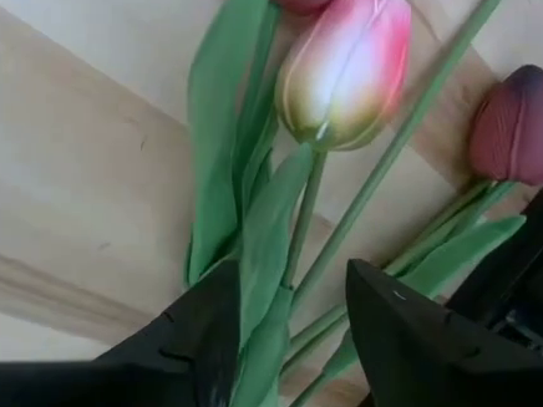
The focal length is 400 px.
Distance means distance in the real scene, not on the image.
What's the as-the-crow-flies distance from the point at 44,30 to the point at 355,340? Roughly is fine. Tell me briefly.
Approximately 12 cm.
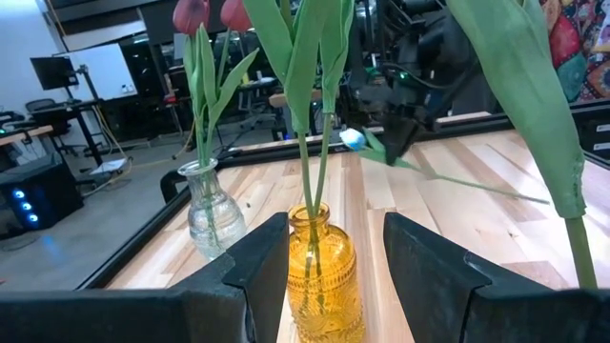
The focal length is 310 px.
What's the as-the-crow-flies distance from the point at 15,191 to the point at 453,274? Roughly is fine. Tell me briefly.
Approximately 374 cm.
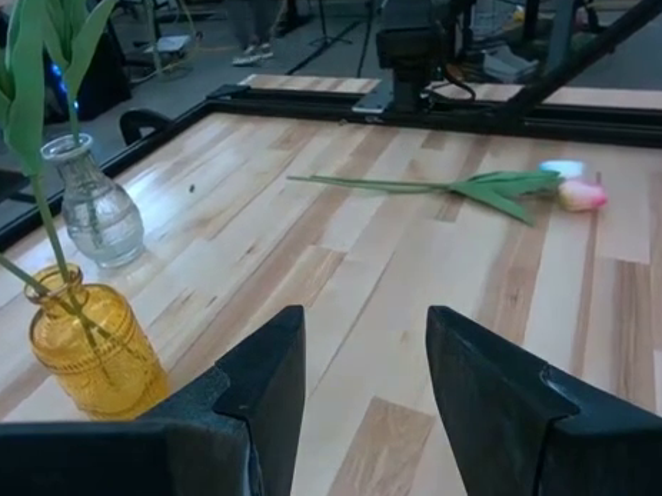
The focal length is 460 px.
What's the as-the-crow-flies distance from the point at 439,265 to the point at 152,83? Roughly is fine. Tell me briefly.
Approximately 401 cm.
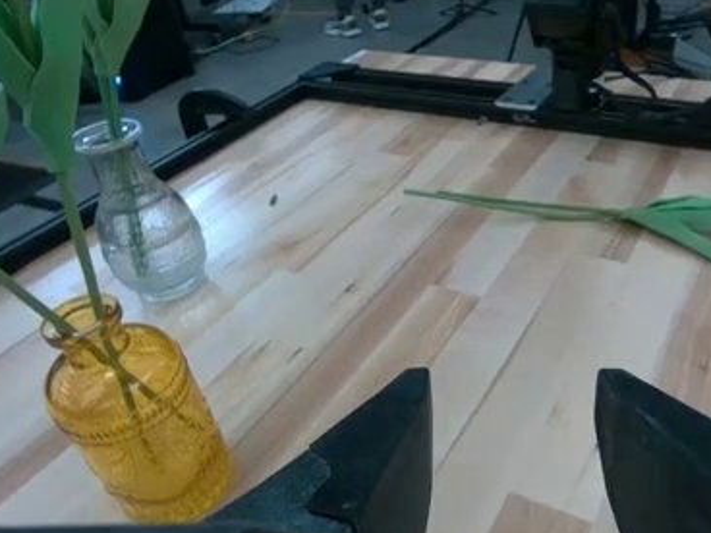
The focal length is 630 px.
What's the as-the-crow-flies distance from the point at 111,221 to the point at 391,109? Roughly is fine. Tell me briefly.
Approximately 40 cm.
